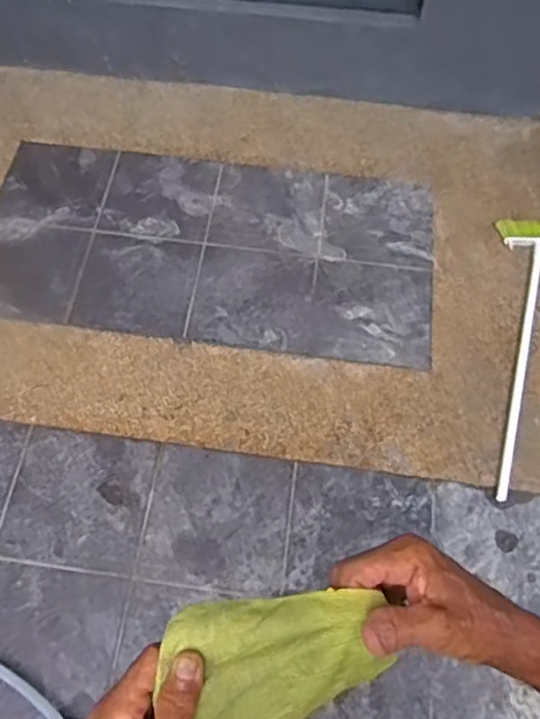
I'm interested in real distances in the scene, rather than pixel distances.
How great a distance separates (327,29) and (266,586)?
1490 millimetres

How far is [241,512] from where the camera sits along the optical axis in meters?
1.346

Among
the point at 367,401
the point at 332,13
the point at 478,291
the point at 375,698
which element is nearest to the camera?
the point at 375,698

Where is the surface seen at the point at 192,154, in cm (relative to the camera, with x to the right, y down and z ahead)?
(-22.2, -58.9, 183.3)

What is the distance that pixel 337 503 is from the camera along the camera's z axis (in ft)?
4.436

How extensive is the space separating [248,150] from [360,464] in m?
0.980

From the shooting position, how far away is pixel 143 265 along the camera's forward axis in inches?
64.44

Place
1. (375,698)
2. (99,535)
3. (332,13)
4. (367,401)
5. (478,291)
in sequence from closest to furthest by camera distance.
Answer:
(375,698) < (99,535) < (367,401) < (478,291) < (332,13)

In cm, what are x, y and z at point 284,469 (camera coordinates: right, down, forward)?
(3.0, 24.1, 139.4)

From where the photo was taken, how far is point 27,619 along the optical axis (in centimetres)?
122.4

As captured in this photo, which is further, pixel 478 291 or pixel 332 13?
pixel 332 13

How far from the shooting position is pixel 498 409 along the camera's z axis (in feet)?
4.864

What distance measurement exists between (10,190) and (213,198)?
22.20 inches

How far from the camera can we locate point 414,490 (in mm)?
1373

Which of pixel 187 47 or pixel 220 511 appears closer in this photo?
pixel 220 511

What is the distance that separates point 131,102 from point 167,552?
131.9cm

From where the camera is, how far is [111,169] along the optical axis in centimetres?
178.8

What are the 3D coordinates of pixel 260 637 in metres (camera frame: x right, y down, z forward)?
(-0.006, 0.177, 0.403)

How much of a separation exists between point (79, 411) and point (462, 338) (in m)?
0.924

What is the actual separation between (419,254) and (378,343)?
0.295 metres

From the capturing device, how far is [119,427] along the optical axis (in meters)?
1.424

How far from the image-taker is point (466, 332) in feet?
5.146

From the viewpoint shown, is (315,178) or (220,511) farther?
(315,178)
